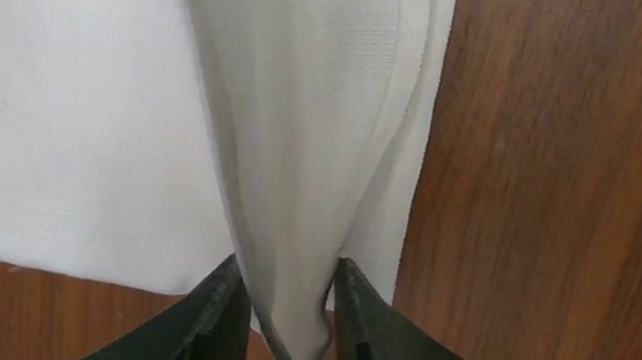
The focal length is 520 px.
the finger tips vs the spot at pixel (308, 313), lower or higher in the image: Higher.
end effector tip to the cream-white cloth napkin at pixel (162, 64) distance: 8.0 centimetres.
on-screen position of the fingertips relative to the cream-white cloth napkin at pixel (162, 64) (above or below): Below.
